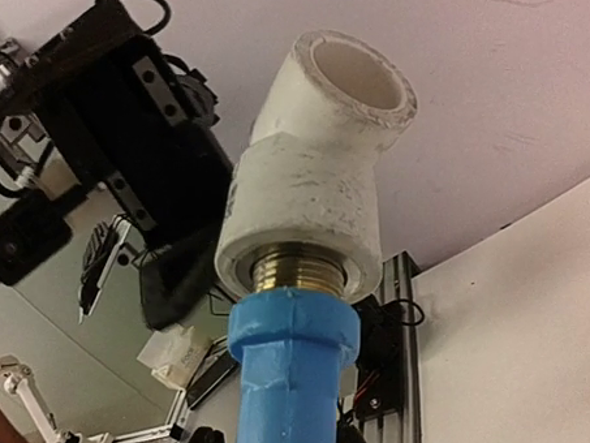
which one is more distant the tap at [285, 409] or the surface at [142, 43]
the surface at [142, 43]
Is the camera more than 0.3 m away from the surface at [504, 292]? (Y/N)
Y
